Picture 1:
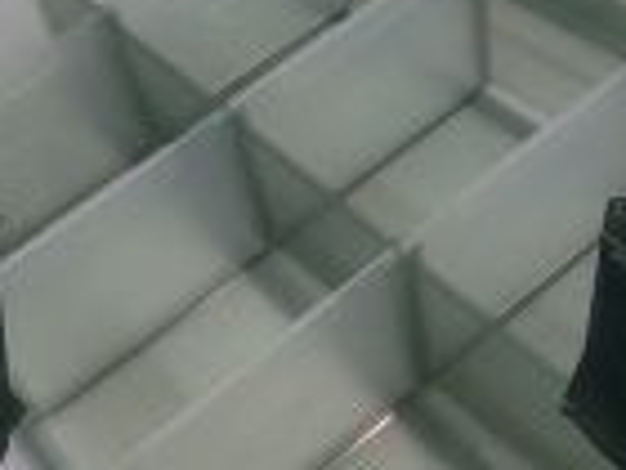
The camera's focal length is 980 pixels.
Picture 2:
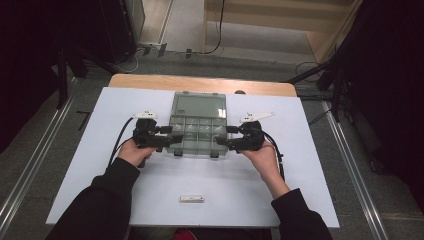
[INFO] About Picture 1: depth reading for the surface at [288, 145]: 198 mm
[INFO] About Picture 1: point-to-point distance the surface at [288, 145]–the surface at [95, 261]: 46 mm
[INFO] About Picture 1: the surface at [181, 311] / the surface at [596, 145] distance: 89 mm
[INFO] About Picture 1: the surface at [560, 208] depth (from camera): 182 mm
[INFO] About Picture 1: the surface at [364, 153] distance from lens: 216 mm
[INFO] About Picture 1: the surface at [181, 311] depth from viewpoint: 206 mm
